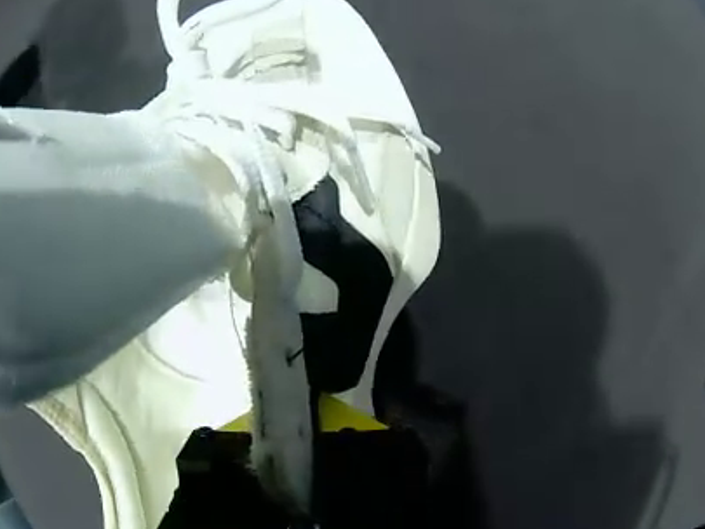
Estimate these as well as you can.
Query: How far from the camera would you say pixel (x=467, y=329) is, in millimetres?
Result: Approx. 197 mm
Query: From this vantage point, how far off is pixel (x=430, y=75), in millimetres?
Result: Approx. 215 mm
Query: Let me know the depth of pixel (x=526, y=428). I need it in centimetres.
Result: Approx. 18.9 cm
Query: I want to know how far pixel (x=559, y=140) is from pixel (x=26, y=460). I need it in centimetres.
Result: Approx. 49.6 cm
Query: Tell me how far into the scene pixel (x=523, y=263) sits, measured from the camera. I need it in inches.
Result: Approx. 7.9 in
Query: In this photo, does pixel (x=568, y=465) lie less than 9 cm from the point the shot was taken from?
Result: No
